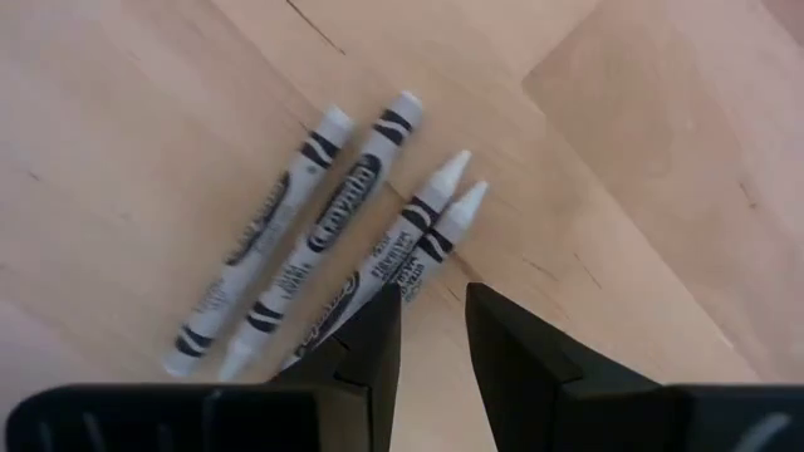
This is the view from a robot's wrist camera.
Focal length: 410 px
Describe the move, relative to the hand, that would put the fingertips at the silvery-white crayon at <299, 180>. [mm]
Left 38 millimetres, then up 29 millimetres, then forward 11 millimetres
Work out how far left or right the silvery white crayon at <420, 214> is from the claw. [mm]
Left 5 millimetres
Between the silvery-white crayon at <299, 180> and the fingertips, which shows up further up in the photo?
The silvery-white crayon at <299, 180>
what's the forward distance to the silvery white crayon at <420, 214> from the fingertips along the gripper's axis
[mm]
9 millimetres
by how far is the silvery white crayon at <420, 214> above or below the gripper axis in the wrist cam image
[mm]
Up 20 millimetres
